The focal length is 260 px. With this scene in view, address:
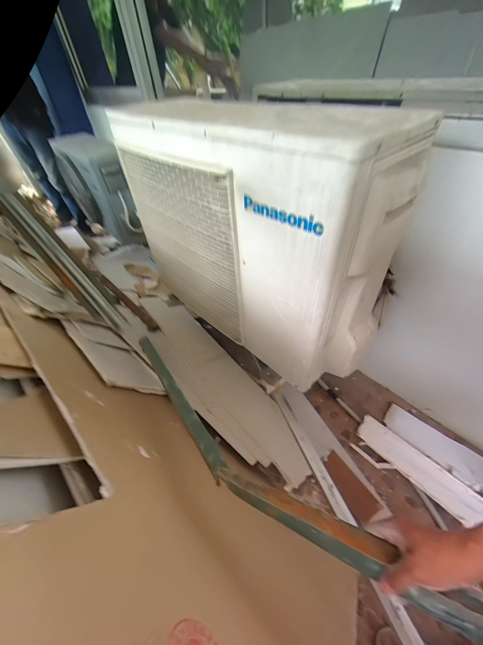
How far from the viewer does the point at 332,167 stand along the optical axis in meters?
0.38

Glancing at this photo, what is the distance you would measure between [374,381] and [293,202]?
3.164 feet

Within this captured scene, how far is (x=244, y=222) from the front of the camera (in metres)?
0.58

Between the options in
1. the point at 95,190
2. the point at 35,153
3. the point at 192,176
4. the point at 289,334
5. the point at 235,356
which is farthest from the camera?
the point at 35,153

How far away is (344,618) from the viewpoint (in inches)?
20.50

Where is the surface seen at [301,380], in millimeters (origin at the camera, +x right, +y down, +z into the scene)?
(185, 179, 791)

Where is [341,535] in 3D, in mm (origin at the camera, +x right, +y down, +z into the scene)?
(158, 335, 403)

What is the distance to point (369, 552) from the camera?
386mm

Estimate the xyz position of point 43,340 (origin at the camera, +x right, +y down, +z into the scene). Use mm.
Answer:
(-609, 54, 784)

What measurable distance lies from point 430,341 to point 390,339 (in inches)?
4.98

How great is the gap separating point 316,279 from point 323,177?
0.598 feet

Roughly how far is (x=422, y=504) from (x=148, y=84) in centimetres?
222.2

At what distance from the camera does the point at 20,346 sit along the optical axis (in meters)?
0.70

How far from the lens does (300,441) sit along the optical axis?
2.485 feet

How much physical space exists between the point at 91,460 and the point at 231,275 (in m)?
0.53

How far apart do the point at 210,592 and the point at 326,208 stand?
63.3cm

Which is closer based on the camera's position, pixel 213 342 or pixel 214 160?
pixel 214 160

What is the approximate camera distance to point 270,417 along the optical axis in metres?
1.00

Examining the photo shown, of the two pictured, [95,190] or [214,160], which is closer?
[214,160]

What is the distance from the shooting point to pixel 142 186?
0.82 meters

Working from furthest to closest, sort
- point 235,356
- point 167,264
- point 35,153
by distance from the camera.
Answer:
point 35,153, point 235,356, point 167,264

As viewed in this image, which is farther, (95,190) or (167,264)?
(95,190)

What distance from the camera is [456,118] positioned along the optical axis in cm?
59.9
